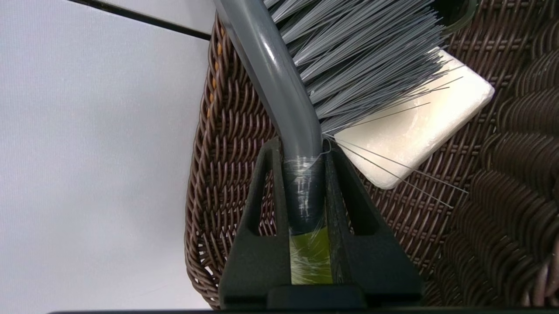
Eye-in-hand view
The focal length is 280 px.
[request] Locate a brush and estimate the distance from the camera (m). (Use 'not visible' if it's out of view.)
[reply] (280, 87), 0.101 m
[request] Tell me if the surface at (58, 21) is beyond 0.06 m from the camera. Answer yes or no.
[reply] yes
